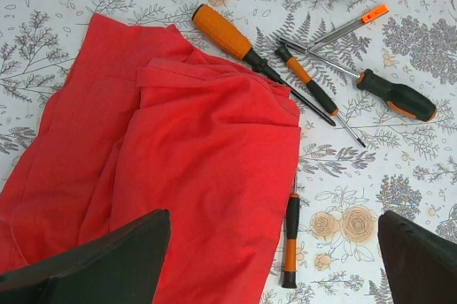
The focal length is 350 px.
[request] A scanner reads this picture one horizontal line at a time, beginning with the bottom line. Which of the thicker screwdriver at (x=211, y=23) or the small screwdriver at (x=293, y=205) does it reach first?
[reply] the small screwdriver
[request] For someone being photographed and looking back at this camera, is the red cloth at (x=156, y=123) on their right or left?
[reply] right
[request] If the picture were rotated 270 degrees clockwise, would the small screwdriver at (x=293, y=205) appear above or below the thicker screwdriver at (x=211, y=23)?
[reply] above
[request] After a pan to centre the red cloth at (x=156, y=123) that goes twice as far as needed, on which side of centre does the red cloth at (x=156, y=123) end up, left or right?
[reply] right
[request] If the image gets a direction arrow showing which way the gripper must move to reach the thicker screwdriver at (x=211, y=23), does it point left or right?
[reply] left
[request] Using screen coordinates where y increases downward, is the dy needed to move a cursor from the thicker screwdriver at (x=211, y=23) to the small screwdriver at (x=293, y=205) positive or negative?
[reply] positive
